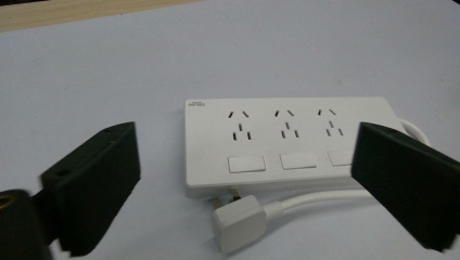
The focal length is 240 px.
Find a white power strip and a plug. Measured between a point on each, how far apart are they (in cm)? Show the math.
White power strip: at (273, 143), depth ≈ 20.4 cm
Plug: at (239, 218), depth ≈ 15.6 cm
Offset across the image ≈ 5.7 cm
Depth offset = 20.4 − 15.6 = 4.8 cm
Total distance = √(offset across the image² + depth offset²) = √(5.7² + 4.8²) = 7.5 cm
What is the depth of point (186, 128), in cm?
20.4
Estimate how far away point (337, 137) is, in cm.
21.5
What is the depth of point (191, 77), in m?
0.272
